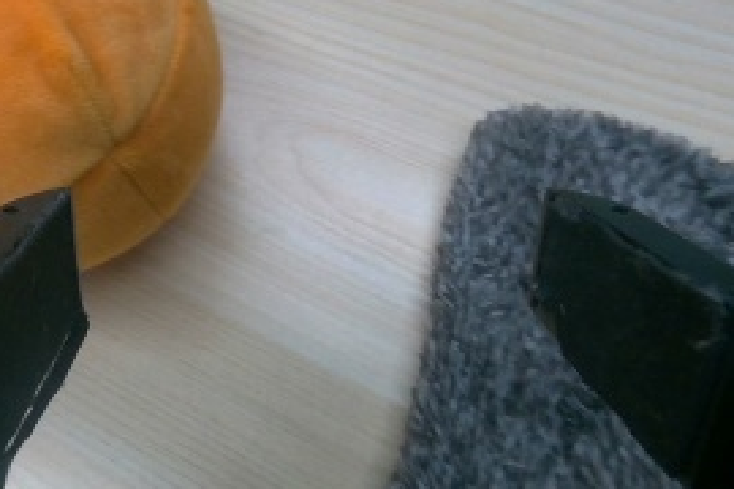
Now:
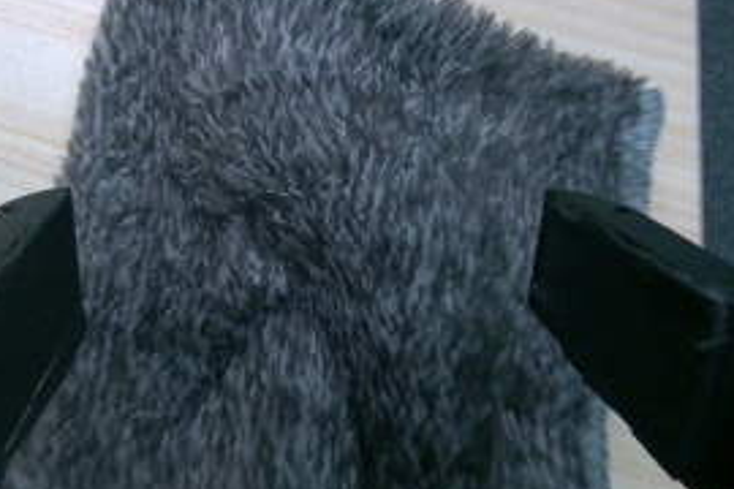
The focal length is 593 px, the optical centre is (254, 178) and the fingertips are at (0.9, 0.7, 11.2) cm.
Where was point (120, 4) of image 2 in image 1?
[487, 153]
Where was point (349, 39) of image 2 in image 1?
[685, 204]
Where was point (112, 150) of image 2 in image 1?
[477, 259]
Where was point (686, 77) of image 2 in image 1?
out of view
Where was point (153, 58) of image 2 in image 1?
[512, 196]
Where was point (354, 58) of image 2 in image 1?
[690, 219]
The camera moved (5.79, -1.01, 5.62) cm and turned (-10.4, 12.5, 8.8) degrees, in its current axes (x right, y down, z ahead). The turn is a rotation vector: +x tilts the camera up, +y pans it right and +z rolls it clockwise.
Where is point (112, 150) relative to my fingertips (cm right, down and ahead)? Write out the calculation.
Match in image 1: (477, 259)
Lens distortion: small
With the camera's turn undone = (477, 259) rotated by (10.4, -12.5, -8.8) degrees = (339, 126)
Parallax in x = 339 - 112 = 227 px
Pixels from centre = 339 - 254 = 85 px
Depth = (focal length × move right - pixels from centre × move ahead) / parallax = (593 × 5.79 - 85 × 5.62) / 227 = (3433.47 - 477.7) / 227 = 2955.77 / 227 = 13.0 cm
Right of the camera = (x - centre x) × depth / focal length = (112 - 254) × 13.0 / 593 = -3.1 cm
Down from the camera = (y - centre y) × depth / focal length = (150 - 178) × 13.0 / 593 = -0.6 cm
From the fingertips = (right, down, depth) - fingertips = (-3.1, -0.6, 13.0) - (0.9, 0.7, 11.2) = (-4.0, -1.3, 1.8) cm
Would the fingertips close on that exact spot? no
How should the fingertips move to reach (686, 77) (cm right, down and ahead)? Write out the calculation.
Match in image 1: out of view, so can't triangulate
Depth ≈ 16.5 cm
Right of the camera ≈ 12.2 cm
Down from the camera ≈ -2.9 cm
From the fingertips = (right, down, depth) - fingertips = (12.2, -2.9, 16.5) - (0.9, 0.7, 11.2) = (11.3, -3.6, 5.3) cm
Would the fingertips close on that exact spot? no
